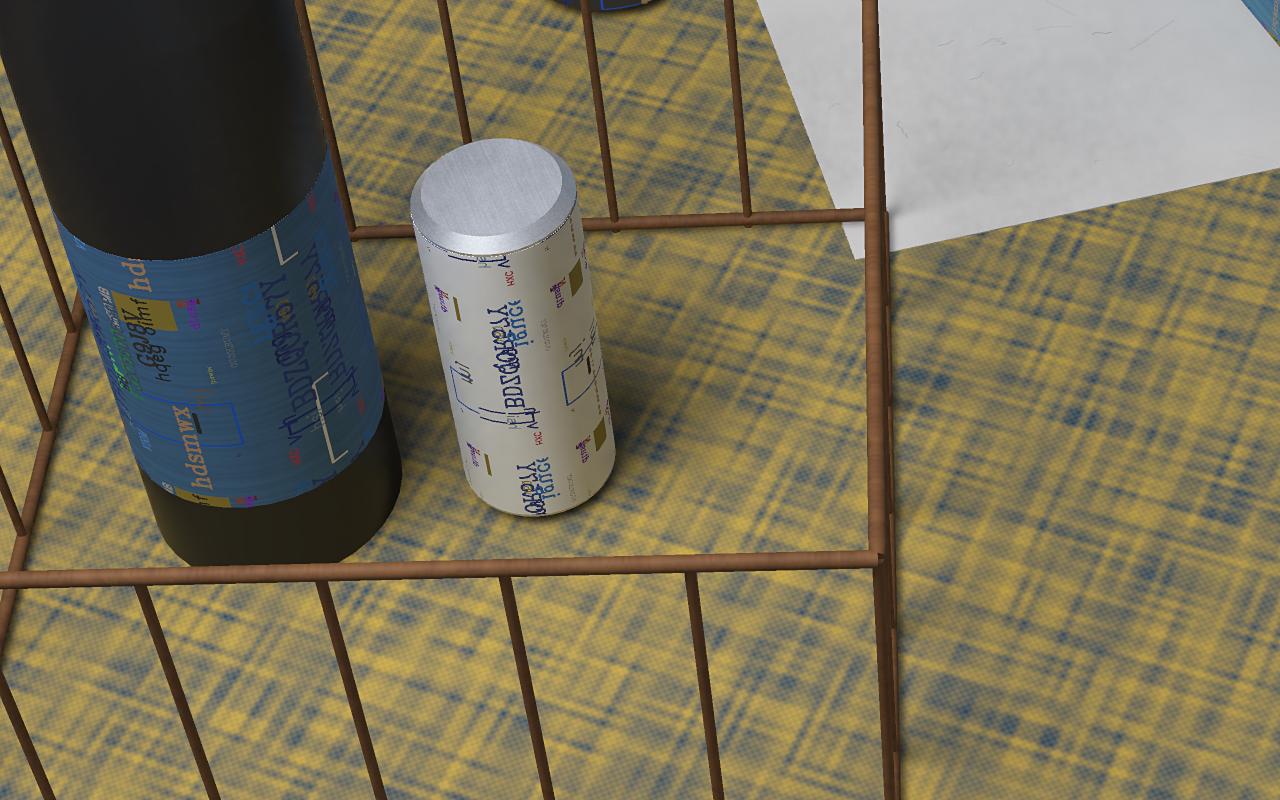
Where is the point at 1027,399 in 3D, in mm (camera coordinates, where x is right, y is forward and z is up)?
(136, 1007, 0)

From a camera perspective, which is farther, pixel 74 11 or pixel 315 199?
pixel 315 199

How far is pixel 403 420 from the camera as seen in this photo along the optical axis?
1.028m

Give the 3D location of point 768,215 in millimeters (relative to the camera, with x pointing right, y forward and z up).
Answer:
(48, 1072, 69)

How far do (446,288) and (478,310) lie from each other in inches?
0.48

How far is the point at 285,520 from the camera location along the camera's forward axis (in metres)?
0.960

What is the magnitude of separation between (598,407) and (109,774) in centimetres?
20.1

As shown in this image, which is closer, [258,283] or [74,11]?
[74,11]

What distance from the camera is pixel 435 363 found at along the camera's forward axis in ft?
3.429

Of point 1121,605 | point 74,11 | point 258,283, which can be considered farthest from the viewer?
point 1121,605

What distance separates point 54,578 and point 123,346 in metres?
0.145

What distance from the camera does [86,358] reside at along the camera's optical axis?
1064 millimetres

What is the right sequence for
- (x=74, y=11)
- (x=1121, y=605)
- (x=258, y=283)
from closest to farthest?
(x=74, y=11)
(x=258, y=283)
(x=1121, y=605)

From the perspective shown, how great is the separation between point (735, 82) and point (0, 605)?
314mm

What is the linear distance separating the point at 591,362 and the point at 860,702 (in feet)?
0.467

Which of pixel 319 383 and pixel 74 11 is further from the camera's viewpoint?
pixel 319 383

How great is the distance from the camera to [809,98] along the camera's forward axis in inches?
44.20

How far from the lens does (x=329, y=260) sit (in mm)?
907

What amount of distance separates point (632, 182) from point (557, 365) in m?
0.181

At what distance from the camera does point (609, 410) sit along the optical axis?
0.986 meters

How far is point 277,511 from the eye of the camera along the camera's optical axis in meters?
0.955

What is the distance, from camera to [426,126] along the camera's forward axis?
1.133 metres

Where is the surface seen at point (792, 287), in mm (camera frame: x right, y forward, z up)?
(56, 1055, 41)
